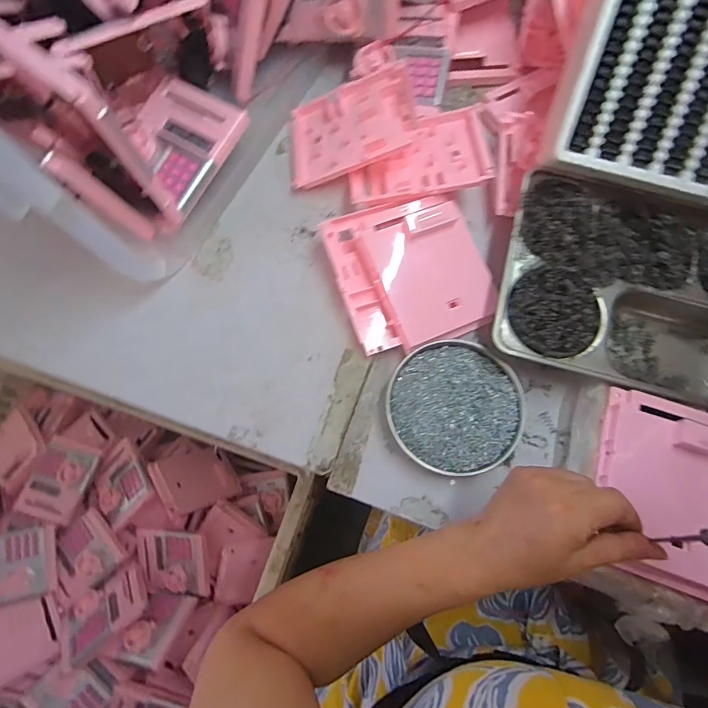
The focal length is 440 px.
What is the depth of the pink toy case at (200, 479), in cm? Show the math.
Endpoints: (156, 493), (229, 463)
True size: about 17.1 cm
Size in pixels = sqrt((229 - 156)^2 + (493 - 463)^2) = 79 px
Depth = focal length * true size / size in pixels = 440 * 17.1 / 79 = 95.2 cm
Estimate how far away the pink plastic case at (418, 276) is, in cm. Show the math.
Endpoints: (388, 206), (432, 341)
True size: about 15.6 cm
Size in pixels = sqrt((432 - 388)^2 + (341 - 206)^2) = 142 px
Depth = focal length * true size / size in pixels = 440 * 15.6 / 142 = 48.3 cm
